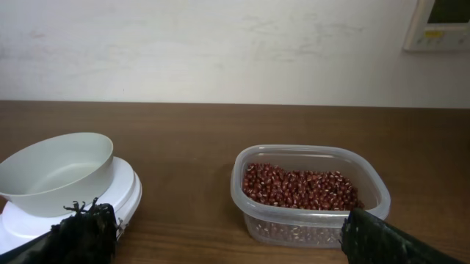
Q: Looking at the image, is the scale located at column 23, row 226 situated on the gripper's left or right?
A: left
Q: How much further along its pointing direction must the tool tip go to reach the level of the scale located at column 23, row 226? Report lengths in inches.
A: 4.5 inches
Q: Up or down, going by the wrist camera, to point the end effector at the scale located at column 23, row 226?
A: down
